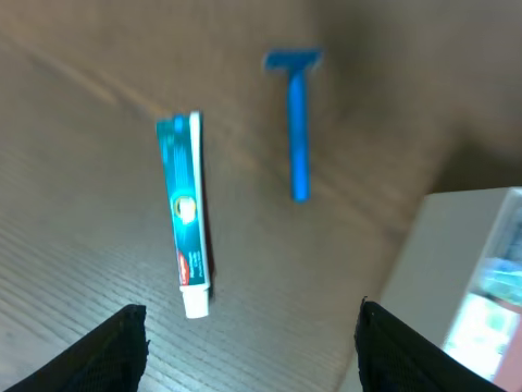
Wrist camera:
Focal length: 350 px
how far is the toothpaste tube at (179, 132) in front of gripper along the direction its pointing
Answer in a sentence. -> The gripper's remaining advance to be level with the toothpaste tube is 17.9 centimetres.
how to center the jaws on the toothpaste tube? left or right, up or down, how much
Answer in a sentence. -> Relative to where the gripper currently aims, the toothpaste tube lies 4.5 centimetres to the left and 0.2 centimetres up.
